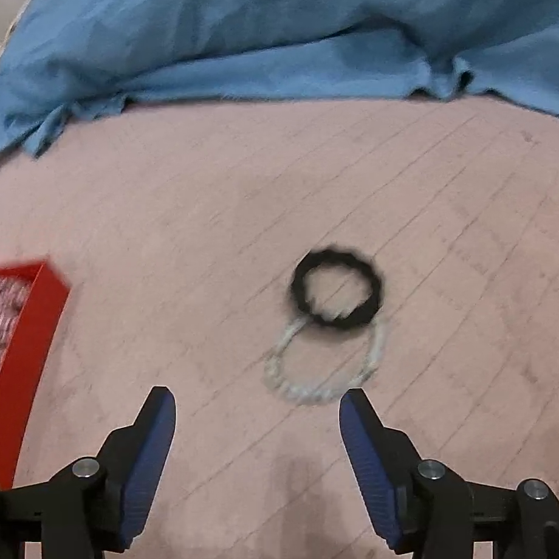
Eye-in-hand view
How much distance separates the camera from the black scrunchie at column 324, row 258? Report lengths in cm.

22.2

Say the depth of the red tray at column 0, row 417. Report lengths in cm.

18.2

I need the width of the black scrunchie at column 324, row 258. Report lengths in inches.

2.1

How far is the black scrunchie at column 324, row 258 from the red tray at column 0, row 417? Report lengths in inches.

8.8

